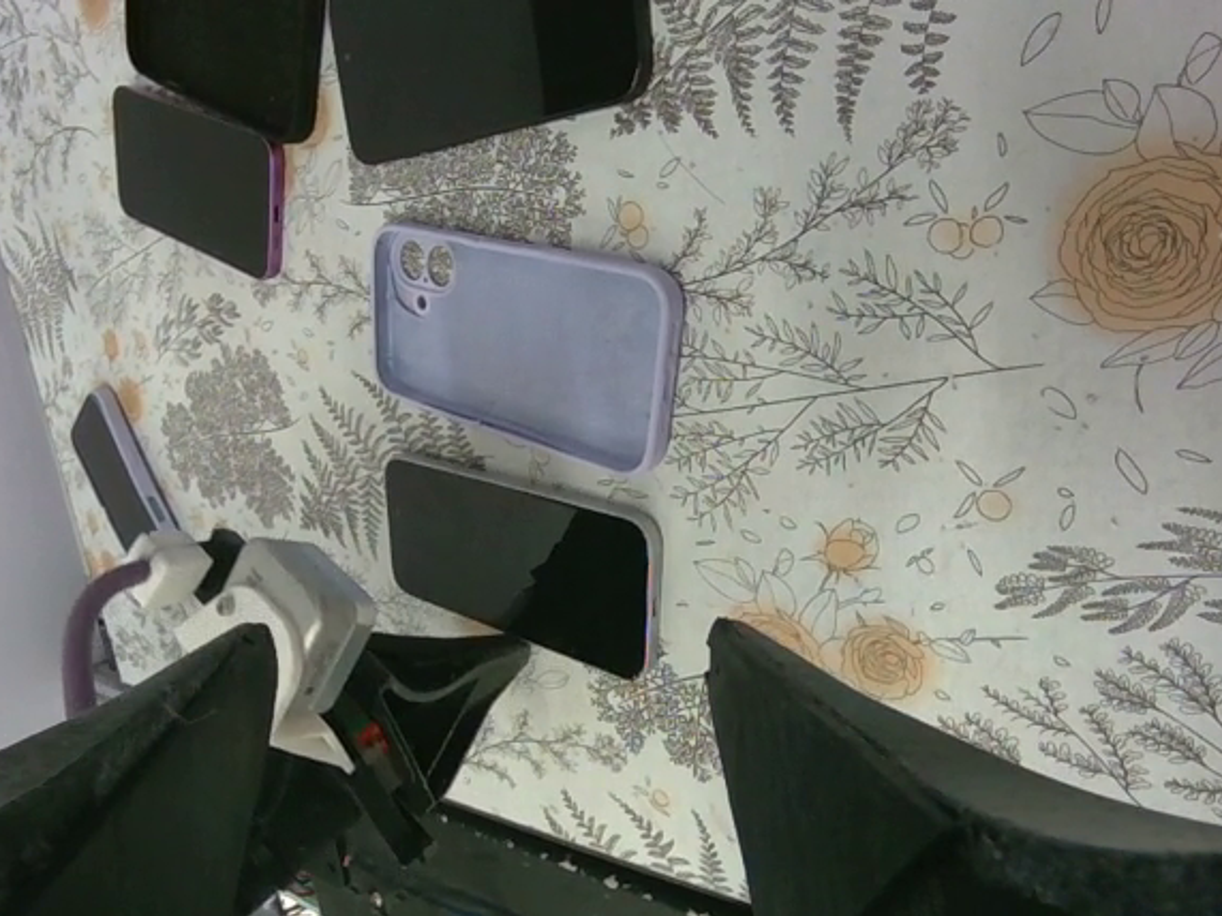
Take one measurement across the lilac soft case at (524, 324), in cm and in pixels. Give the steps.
True span ≈ 7.6 cm
Edges: (507, 432), (537, 246)
Span in the image = √((537 − 507)² + (432 − 246)²) = 188 px
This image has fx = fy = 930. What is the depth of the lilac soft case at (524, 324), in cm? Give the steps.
Depth = focal length × true span ÷ span in the image = 930 × 7.6 ÷ 188 = 37.6 cm
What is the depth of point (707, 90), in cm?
28.7
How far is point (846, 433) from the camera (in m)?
0.288
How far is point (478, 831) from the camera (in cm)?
48.4
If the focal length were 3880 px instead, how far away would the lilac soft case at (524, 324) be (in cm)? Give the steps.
Depth = focal length × true span ÷ span in the image = 3880 × 7.6 ÷ 188 = 156.9 cm
